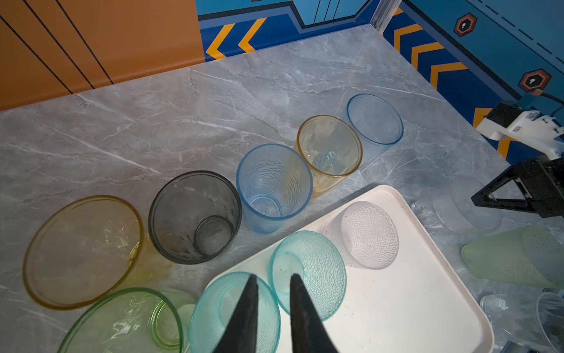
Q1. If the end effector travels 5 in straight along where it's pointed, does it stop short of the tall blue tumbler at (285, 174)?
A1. yep

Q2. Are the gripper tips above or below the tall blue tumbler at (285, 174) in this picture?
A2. below

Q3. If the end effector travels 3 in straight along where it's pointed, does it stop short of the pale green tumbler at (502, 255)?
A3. yep

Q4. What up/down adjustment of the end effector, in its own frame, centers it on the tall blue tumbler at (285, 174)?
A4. 1.1 in down

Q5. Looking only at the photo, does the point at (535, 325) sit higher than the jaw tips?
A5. nope

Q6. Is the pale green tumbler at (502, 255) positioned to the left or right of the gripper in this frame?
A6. right

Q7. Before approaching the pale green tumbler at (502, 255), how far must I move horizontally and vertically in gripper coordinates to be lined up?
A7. 13.4 in right, 5.8 in down

